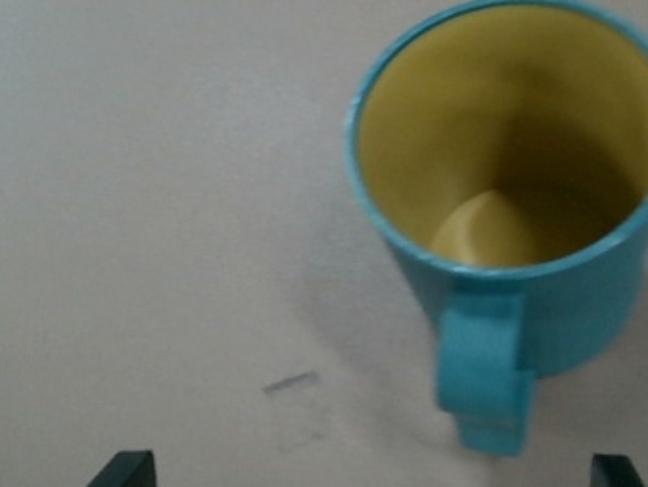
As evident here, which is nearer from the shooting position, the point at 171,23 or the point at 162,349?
the point at 162,349

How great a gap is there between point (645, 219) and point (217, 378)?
16.8 centimetres

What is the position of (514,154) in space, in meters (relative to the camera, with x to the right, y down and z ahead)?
(0.066, -0.031, 0.252)

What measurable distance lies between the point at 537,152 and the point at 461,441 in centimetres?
10.0

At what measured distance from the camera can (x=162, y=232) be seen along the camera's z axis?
1.024 ft

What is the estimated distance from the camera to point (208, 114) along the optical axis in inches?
13.19

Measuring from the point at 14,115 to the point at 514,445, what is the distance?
0.278 metres

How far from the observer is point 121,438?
27.6 centimetres

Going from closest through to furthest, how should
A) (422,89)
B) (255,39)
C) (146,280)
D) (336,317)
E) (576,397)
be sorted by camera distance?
(422,89) < (576,397) < (336,317) < (146,280) < (255,39)

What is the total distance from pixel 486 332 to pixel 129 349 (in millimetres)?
166

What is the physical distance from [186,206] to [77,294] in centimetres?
5.5

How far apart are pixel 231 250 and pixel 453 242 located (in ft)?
0.290

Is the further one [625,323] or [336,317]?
[336,317]

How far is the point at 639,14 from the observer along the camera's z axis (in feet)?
0.972

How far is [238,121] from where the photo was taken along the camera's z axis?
12.91 inches

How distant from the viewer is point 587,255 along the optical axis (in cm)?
16.0

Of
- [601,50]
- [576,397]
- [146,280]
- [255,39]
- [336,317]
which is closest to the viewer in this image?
[601,50]

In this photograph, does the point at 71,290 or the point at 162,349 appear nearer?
the point at 162,349

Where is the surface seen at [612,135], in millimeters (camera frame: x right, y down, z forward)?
(88, -33, 218)

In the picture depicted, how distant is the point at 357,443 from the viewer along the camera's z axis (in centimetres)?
25.1

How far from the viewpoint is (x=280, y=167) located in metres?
0.311

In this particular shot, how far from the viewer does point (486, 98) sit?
0.225m

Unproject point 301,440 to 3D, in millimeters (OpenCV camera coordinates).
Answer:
(-7, 66, 257)
